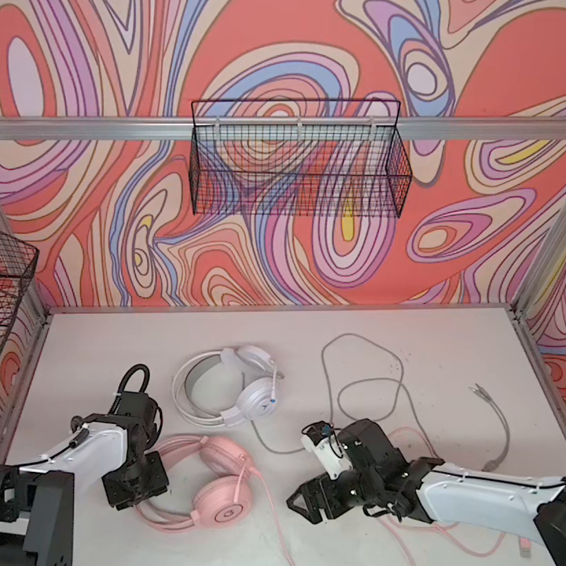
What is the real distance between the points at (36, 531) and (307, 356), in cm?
76.7
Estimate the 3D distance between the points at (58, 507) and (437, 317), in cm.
104.9
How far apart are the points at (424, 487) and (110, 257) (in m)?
0.862
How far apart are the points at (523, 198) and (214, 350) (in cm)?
74.1
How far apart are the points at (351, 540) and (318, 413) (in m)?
0.269
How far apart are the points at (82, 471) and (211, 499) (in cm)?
31.1
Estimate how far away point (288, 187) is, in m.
1.048
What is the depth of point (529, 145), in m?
0.991
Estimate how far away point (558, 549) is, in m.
0.473
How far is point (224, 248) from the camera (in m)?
1.158
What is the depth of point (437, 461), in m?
0.671
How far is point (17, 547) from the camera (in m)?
0.469
